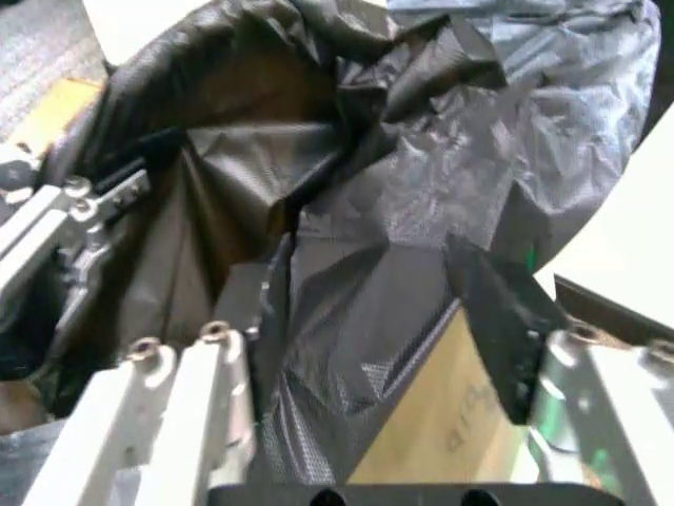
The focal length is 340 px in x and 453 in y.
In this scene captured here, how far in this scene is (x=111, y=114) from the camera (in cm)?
16.2

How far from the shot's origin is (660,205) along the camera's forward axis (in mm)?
411
